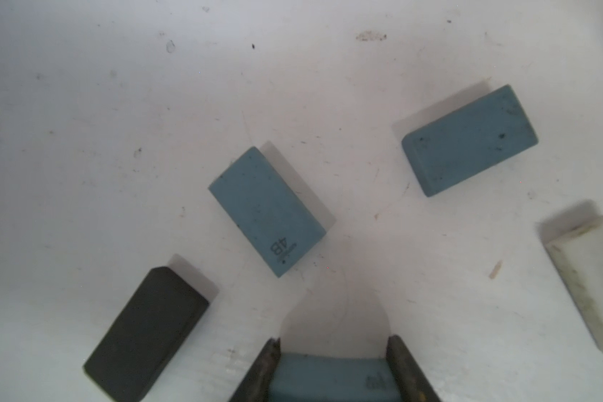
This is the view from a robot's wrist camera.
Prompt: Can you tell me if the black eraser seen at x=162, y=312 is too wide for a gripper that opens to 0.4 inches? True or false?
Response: True.

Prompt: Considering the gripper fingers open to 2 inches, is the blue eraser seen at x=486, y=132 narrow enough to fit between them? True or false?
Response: True.

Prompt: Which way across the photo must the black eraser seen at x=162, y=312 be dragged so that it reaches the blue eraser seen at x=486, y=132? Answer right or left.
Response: Right.

